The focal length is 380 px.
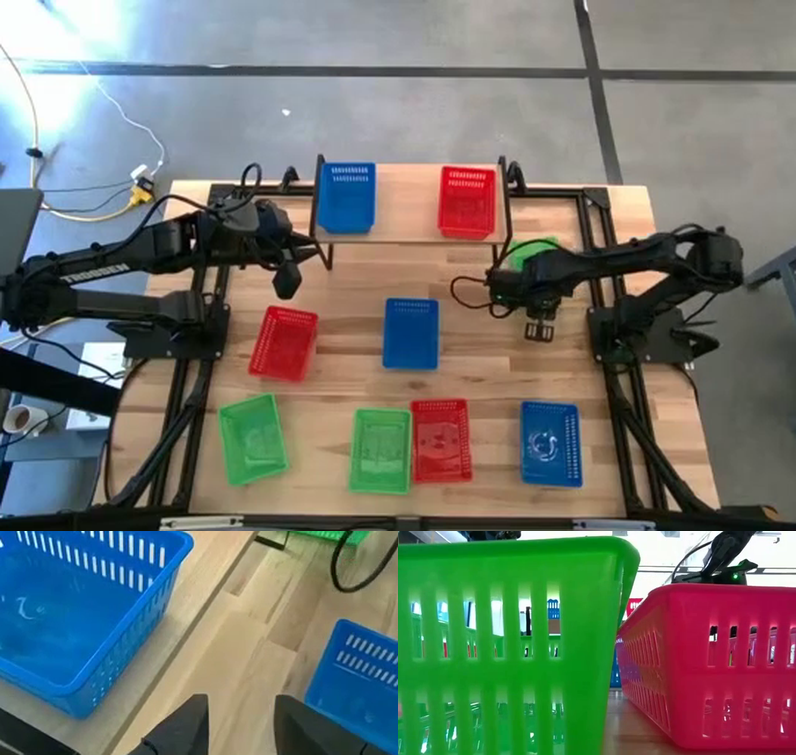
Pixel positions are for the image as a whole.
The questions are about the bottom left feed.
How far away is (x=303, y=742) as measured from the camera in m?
0.080

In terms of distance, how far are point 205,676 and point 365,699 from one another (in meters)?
0.168

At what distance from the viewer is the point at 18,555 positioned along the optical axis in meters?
0.271

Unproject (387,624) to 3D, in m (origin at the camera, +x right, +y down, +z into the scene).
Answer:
(0.232, -0.023, 0.450)

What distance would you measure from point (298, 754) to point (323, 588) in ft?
1.422

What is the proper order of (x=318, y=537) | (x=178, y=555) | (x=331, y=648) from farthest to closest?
(x=318, y=537) > (x=331, y=648) > (x=178, y=555)

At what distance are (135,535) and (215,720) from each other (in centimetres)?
20.5

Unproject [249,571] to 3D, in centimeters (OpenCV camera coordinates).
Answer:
(6.8, -9.3, 49.3)

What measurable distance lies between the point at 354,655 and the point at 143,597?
0.935 feet

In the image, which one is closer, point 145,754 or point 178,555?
point 145,754

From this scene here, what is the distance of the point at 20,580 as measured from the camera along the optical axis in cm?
26.0

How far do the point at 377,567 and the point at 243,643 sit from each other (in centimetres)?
21.8

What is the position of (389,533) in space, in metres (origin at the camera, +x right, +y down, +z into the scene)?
(0.291, -0.168, 0.562)

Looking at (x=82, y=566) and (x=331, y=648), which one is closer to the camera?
(x=82, y=566)

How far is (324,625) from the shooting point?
0.444m

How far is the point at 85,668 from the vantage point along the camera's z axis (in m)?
0.163

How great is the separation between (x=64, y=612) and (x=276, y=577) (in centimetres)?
31.5

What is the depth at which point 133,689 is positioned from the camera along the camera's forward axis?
8.38 inches

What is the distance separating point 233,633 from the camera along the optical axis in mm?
429

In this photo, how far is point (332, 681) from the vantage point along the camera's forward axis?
39.7 cm

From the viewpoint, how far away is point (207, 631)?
430 mm

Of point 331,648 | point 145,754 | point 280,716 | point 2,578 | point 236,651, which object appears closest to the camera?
point 145,754
